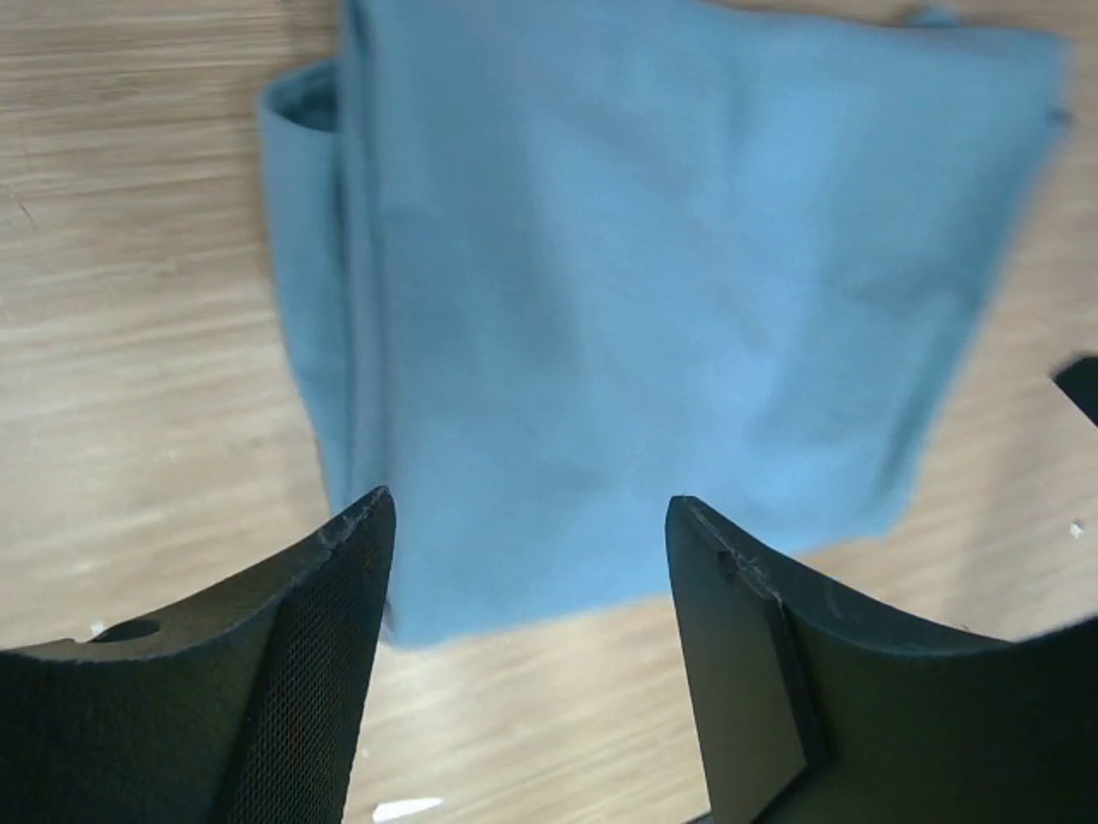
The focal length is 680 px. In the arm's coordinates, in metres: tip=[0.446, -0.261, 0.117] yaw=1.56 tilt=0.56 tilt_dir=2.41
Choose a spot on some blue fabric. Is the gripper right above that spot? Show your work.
Blue fabric: at (615, 256)
Going straight down, the gripper lands at: (445, 374)
Gap right in the image: about 0.060 m
Gap up in the image: about 0.031 m
Image right, in the arm's axes = (cos(yaw), sin(yaw)) = (cos(1.56), sin(1.56)) = (0.011, 1.000)
Image up, in the arm's axes = (-sin(yaw), cos(yaw)) = (-1.000, 0.011)
Move = gap right * image right + gap up * image up = 0.060 * (0.011, 1.000) + 0.031 * (-1.000, 0.011) = (-0.030, 0.060) m
New position = tip + move = (0.446, -0.261) + (-0.030, 0.060) = (0.416, -0.201) m
Distance to move = sqrt((-0.030)^2 + 0.060^2) = 0.067 m
Lined up (within 0.02 m)? 0.067 >= 0.02, so no
